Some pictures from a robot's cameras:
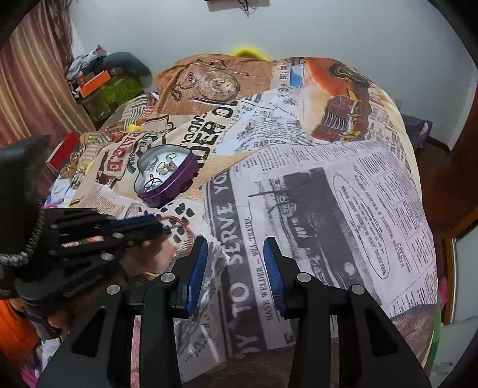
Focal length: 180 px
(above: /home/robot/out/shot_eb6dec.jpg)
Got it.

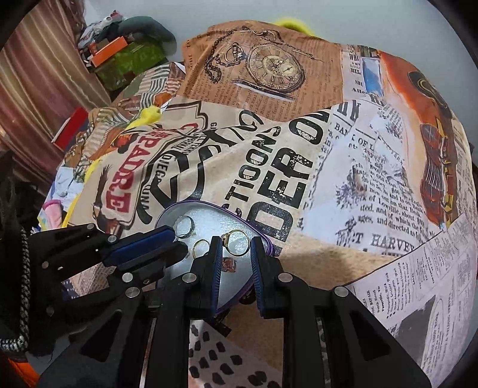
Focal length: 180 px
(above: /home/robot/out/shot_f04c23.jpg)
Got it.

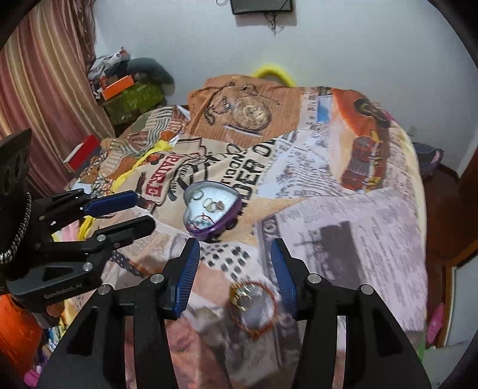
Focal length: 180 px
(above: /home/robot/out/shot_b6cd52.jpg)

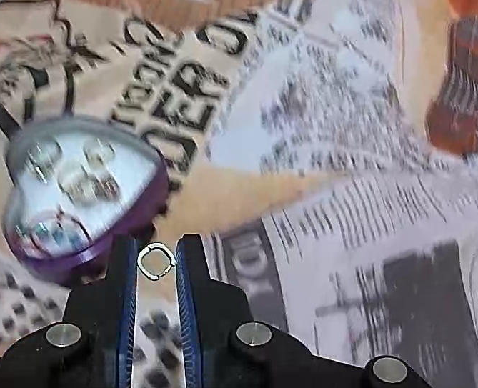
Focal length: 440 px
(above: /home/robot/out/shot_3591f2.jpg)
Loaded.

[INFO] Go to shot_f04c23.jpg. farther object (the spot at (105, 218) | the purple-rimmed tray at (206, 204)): spot at (105, 218)
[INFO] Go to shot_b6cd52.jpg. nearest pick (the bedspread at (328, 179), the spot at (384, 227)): spot at (384, 227)
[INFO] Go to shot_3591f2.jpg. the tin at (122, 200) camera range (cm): 23.2
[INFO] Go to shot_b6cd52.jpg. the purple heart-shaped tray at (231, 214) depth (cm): 28.9
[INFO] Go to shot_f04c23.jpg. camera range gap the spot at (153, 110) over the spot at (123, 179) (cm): 19.1
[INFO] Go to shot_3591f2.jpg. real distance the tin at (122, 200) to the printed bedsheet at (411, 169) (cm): 17.8
